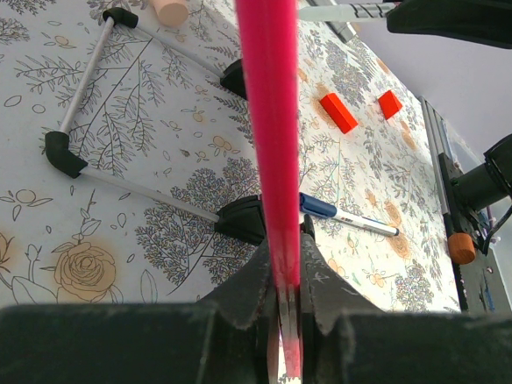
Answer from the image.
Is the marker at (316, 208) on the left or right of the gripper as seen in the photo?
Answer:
right
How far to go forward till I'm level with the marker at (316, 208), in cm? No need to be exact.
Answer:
11
